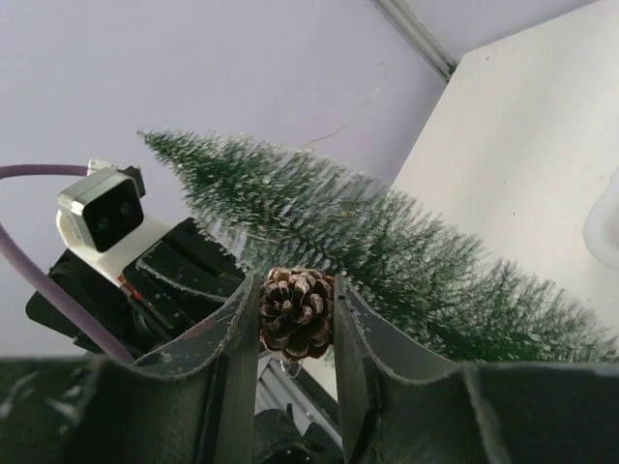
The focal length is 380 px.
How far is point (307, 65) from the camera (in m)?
0.714
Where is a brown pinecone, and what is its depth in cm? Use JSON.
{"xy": [297, 294], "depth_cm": 14.0}
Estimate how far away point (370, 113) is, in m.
0.785
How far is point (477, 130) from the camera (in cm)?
61.7
